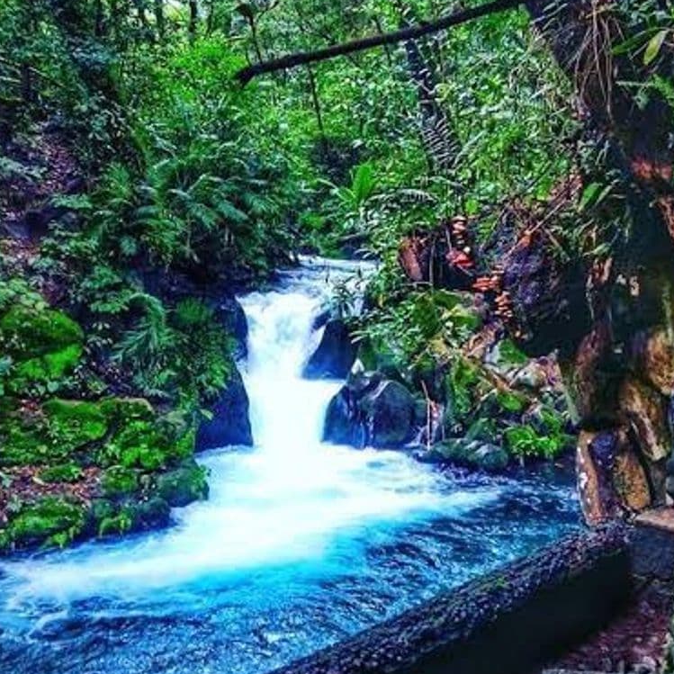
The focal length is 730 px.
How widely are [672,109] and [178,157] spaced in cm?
1036

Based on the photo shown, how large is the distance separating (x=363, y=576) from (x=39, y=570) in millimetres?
3159

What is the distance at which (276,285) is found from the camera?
14.2m

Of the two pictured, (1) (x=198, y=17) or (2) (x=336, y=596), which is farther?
(1) (x=198, y=17)

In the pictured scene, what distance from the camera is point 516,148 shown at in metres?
6.25

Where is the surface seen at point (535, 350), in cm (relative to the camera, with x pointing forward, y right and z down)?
(637, 175, 12)

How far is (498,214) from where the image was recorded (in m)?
6.52

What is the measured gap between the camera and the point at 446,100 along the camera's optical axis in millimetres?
8187

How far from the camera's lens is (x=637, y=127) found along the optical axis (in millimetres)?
4796

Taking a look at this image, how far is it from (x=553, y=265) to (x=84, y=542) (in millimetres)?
5560

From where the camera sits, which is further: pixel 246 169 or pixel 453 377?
pixel 246 169

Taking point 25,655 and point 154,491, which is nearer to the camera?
point 25,655

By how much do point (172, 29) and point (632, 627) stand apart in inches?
717

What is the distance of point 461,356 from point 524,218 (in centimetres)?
365

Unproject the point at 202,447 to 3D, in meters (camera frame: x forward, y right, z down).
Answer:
(10.92, -2.02, 1.67)

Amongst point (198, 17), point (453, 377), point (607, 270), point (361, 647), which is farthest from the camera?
point (198, 17)

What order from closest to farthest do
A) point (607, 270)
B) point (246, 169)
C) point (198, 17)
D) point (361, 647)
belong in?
1. point (361, 647)
2. point (607, 270)
3. point (246, 169)
4. point (198, 17)

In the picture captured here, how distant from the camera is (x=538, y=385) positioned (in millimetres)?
10397

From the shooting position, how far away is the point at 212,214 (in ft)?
41.1

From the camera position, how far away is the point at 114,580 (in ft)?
22.6

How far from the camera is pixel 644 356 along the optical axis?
546 cm

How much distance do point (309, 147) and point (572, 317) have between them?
1380cm

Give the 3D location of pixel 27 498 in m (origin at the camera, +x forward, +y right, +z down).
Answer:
(7.84, -3.32, 1.75)
